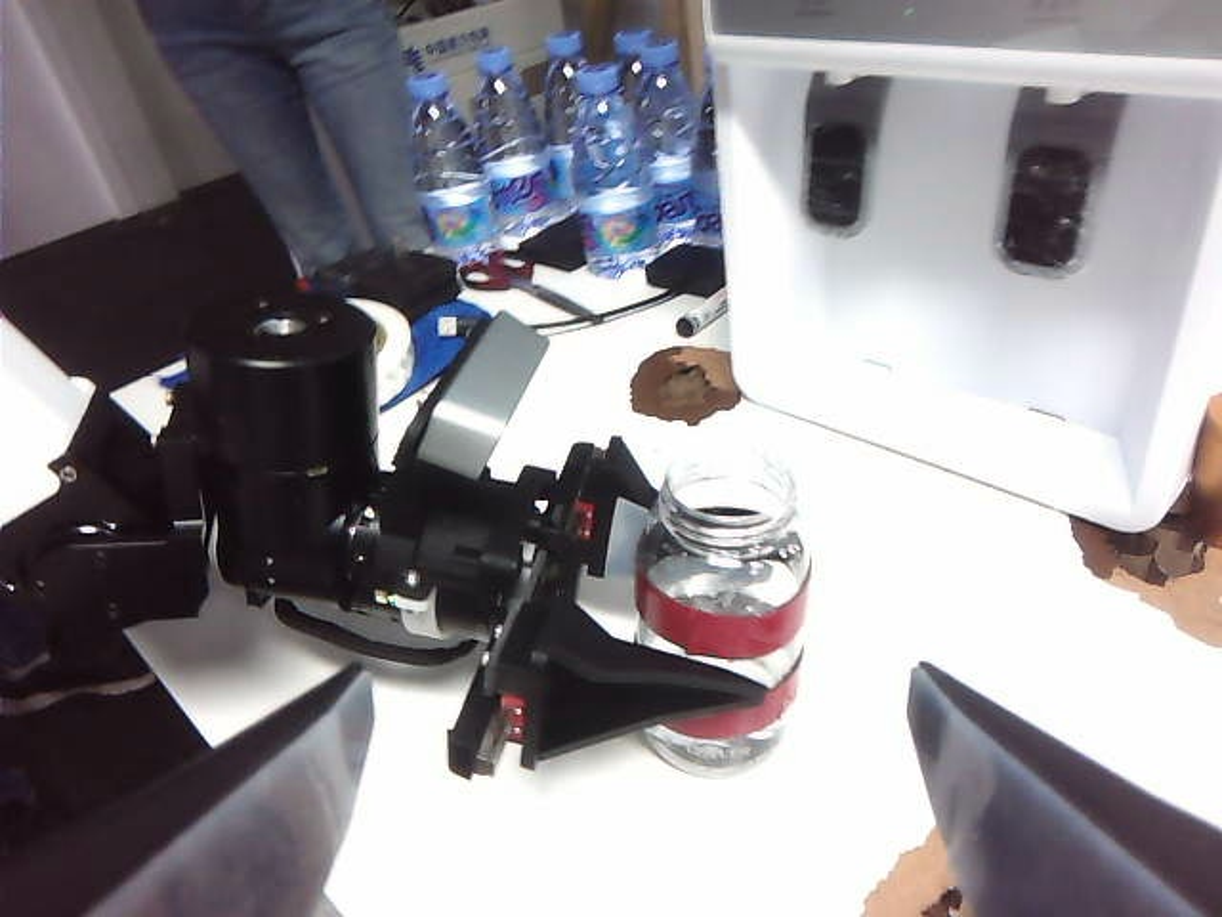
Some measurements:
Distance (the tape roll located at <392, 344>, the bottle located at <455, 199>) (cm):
22.5
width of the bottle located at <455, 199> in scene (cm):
5.7
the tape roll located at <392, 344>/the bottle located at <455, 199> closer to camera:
tape roll
